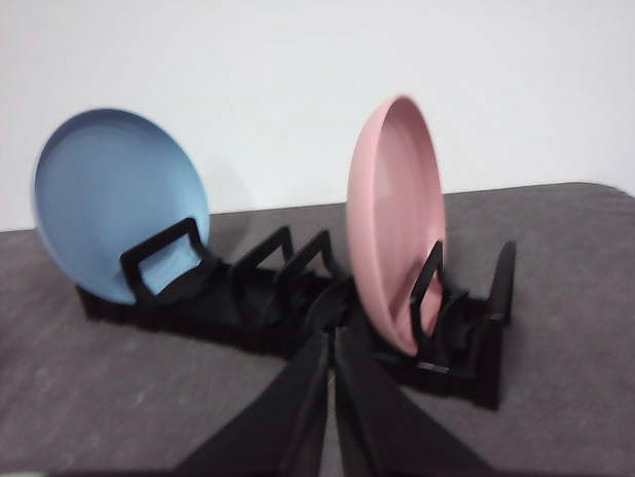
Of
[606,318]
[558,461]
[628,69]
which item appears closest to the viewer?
[558,461]

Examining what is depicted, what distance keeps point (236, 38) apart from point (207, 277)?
347 mm

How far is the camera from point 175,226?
0.500 meters

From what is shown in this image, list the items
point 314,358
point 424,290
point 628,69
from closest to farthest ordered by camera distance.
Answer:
point 314,358
point 424,290
point 628,69

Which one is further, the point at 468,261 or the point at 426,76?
the point at 426,76

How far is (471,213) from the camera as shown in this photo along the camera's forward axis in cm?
65.4

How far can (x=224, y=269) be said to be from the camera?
53.3 centimetres

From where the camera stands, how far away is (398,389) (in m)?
0.092

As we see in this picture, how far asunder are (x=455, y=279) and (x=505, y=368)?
142 mm

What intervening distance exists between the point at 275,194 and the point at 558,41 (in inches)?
18.20

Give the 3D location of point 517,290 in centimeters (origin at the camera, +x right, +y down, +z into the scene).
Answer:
(20.1, 5.2, 46.4)

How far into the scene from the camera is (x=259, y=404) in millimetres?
86

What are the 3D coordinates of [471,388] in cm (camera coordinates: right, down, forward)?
(10.9, 10.6, 32.9)

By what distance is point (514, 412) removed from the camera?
322mm

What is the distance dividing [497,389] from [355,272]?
13.1 centimetres

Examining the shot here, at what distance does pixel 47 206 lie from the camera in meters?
0.411

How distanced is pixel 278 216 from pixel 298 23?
0.274 m

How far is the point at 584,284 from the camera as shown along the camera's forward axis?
0.462 meters

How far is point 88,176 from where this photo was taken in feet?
1.508

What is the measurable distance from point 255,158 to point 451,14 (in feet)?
1.130

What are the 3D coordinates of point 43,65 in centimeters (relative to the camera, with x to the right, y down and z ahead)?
(-38.8, -24.6, 66.9)

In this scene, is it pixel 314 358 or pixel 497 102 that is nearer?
pixel 314 358

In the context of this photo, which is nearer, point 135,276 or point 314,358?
point 314,358
